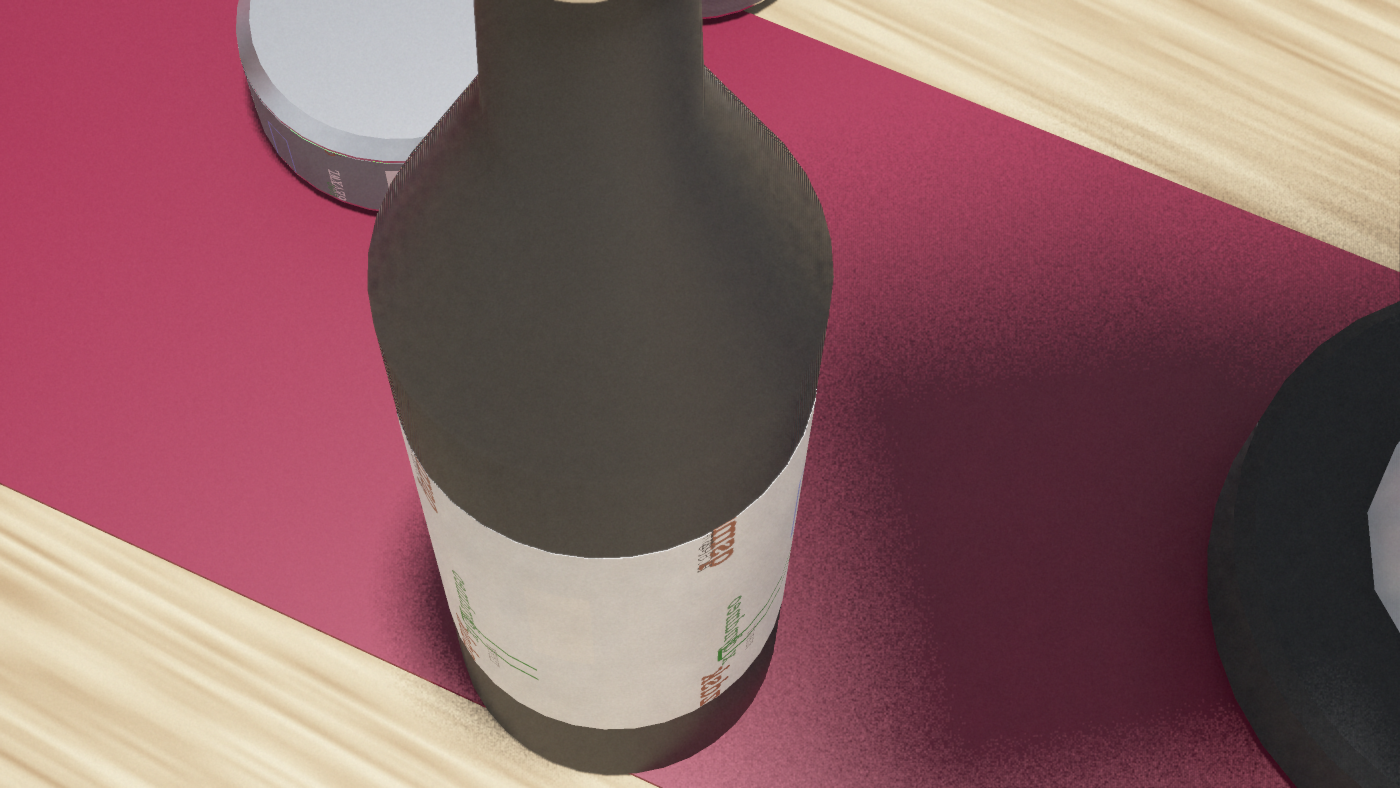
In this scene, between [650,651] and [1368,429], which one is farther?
[1368,429]

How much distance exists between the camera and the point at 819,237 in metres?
0.36

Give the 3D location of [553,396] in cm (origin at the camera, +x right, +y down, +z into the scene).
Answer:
(-2.2, 0.0, 33.4)

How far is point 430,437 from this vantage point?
0.36m

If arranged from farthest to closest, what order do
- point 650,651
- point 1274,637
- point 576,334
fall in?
point 1274,637 > point 650,651 > point 576,334

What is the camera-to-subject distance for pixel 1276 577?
1.646 feet

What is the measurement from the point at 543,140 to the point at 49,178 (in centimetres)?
31.8

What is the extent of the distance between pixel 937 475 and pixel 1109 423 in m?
0.05

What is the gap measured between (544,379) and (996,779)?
0.743ft

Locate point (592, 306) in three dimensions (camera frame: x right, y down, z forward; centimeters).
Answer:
(-1.6, -1.3, 32.1)

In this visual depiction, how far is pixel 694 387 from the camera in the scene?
1.106 feet

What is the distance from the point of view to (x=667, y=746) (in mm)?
500

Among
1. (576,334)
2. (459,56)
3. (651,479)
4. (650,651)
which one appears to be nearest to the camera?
(576,334)

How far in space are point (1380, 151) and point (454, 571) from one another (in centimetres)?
29.7

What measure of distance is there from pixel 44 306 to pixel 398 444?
99mm

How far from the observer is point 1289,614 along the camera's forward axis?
49.8 centimetres

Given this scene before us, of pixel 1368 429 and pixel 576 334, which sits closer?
pixel 576 334

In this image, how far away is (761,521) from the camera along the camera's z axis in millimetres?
397

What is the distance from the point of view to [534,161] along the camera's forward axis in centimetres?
30.3

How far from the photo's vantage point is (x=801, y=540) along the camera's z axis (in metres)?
0.54

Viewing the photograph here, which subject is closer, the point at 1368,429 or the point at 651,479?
the point at 651,479

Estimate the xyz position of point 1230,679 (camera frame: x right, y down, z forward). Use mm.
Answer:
(125, 67, 522)
